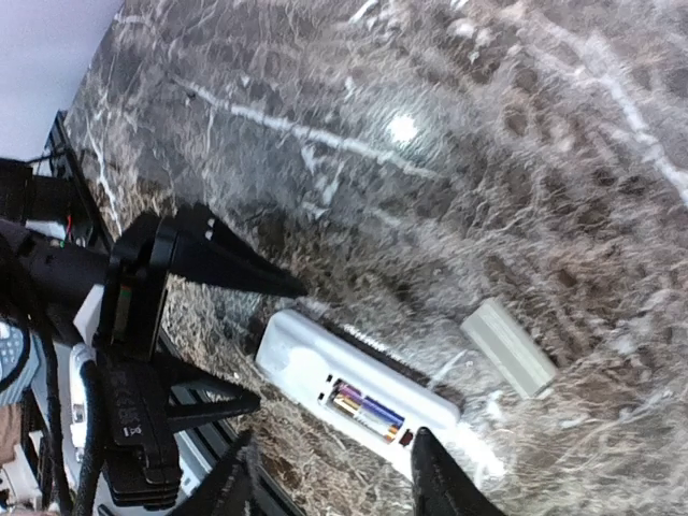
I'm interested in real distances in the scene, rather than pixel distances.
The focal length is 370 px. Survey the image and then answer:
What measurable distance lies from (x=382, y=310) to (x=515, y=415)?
9.9 centimetres

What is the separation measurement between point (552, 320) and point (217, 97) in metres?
0.29

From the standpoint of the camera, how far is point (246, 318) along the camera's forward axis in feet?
0.85

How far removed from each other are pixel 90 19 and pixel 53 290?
1.675ft

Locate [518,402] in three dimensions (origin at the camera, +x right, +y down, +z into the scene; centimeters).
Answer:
(10.1, 7.8, 17.4)

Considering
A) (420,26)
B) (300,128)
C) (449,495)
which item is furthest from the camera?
(300,128)

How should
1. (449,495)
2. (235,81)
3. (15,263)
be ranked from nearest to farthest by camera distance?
(449,495), (15,263), (235,81)

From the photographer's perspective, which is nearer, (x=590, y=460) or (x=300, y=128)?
(x=590, y=460)

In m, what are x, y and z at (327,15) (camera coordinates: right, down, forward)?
(-0.005, -0.178, 0.229)

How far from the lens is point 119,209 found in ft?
1.14

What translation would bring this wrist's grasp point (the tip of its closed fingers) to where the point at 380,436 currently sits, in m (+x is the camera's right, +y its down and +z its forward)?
(0.026, 0.049, 0.099)

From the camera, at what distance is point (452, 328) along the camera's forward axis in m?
0.19

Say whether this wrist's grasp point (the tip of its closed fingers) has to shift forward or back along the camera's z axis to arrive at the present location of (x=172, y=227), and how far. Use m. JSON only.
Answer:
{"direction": "forward", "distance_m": 0.051}

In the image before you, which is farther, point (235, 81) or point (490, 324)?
point (235, 81)

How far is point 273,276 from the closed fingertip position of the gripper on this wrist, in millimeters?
103

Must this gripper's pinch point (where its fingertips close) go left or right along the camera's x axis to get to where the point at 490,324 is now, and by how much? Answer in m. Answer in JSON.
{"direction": "right", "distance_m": 0.082}

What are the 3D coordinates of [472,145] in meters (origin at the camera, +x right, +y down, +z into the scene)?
(0.076, -0.062, 0.187)

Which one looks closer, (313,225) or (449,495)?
(449,495)

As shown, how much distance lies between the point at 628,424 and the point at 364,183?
0.689 feet

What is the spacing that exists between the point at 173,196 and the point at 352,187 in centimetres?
17.3

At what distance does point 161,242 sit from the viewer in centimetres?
14.2

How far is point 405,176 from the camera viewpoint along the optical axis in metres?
0.20

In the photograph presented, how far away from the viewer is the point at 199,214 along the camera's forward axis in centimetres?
18.3

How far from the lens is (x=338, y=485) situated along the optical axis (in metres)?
0.23

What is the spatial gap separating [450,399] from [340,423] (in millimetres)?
67

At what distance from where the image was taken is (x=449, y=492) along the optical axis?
0.199ft

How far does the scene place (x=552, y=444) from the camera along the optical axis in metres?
0.16
